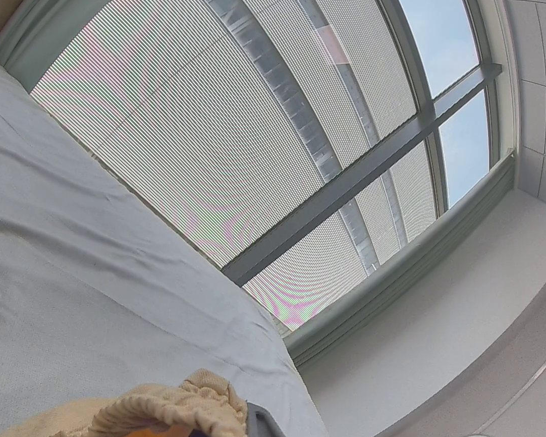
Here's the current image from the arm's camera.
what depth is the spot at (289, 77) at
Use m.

approx. 1.244 m

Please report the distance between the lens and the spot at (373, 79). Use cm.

approx. 143.8 cm

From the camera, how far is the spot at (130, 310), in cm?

approx. 45.6 cm

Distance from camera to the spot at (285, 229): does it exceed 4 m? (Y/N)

N

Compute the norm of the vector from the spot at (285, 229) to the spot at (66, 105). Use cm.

approx. 125.1 cm

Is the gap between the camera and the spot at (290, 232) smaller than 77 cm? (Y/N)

N

